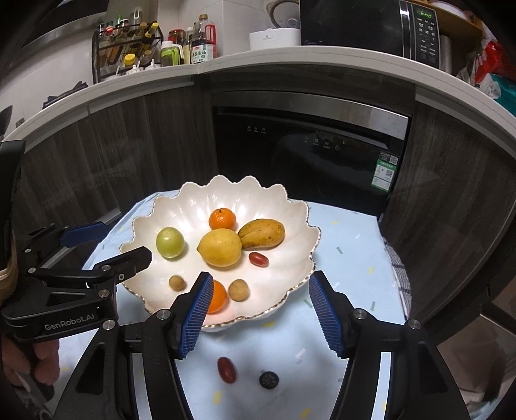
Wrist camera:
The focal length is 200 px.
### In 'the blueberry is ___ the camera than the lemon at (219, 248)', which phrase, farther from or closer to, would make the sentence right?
Closer to

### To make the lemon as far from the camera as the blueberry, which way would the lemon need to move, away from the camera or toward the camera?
Toward the camera

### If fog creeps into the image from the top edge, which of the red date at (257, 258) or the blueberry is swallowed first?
The red date

